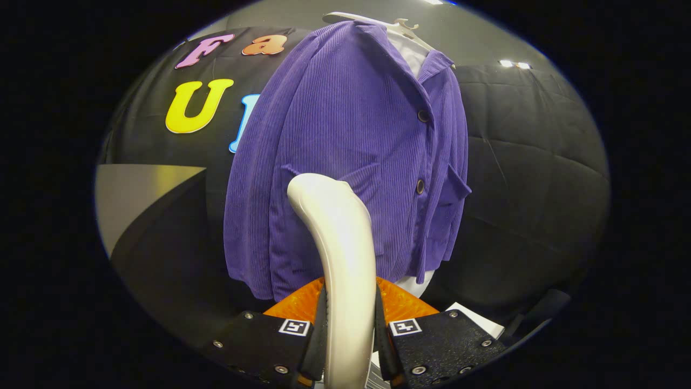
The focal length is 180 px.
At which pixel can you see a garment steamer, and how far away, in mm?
(339, 237), 114 mm

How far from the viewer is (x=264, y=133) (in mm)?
166

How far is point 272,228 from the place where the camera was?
0.185 meters

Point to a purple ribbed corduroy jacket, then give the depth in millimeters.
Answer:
[345, 135], 194 millimeters

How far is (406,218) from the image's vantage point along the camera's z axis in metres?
0.241

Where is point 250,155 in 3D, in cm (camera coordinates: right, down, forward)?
(-11.4, -6.0, 17.2)

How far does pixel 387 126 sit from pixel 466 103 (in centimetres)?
78.2

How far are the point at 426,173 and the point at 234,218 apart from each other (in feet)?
0.888

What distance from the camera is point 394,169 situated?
0.229 m

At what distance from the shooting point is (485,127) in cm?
53.8

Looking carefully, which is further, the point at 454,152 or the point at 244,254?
the point at 454,152

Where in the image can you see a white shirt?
(410, 51)

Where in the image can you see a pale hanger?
(394, 27)

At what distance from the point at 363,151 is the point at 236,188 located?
16.3cm

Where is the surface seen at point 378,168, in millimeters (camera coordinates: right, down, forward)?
(35, -48, 219)

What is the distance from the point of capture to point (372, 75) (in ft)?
0.594

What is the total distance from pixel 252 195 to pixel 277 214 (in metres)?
0.038

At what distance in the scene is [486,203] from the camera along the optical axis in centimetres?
57.0

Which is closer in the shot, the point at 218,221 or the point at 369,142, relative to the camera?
the point at 369,142

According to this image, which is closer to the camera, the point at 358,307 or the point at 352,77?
the point at 358,307

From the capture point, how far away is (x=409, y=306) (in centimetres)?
8.4
